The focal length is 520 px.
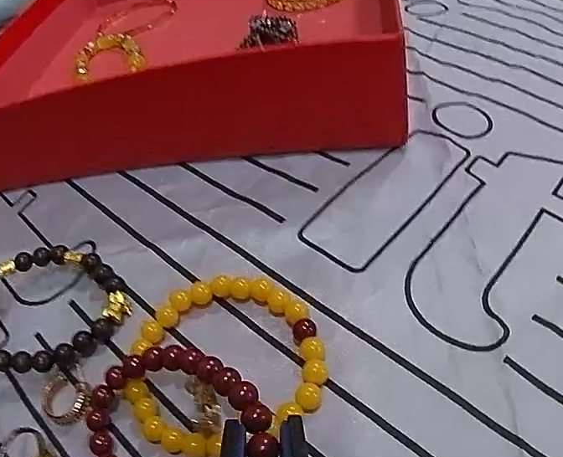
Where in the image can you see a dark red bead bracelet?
[170, 358]

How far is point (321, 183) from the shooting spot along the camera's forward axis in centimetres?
20.0

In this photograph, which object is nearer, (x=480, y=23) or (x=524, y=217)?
(x=524, y=217)

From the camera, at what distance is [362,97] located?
0.187 m

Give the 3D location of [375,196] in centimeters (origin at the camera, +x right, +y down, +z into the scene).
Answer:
(3.5, -1.2, 19.1)

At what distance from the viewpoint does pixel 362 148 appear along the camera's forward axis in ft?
0.686

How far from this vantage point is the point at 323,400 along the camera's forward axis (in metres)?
0.143

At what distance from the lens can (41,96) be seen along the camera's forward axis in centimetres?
19.5

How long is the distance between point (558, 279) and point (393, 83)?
0.291 ft

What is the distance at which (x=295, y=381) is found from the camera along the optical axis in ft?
0.489

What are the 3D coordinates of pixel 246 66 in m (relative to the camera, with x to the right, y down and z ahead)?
(-0.012, -0.059, 0.181)

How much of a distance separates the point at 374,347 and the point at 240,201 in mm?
81

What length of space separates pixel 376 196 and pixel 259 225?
45 millimetres

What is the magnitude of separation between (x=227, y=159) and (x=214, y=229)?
40mm

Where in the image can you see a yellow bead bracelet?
[237,287]

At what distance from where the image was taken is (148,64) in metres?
0.302

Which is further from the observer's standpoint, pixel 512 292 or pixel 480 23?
pixel 480 23

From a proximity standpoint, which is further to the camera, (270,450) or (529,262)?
(529,262)

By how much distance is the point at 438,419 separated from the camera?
132 millimetres
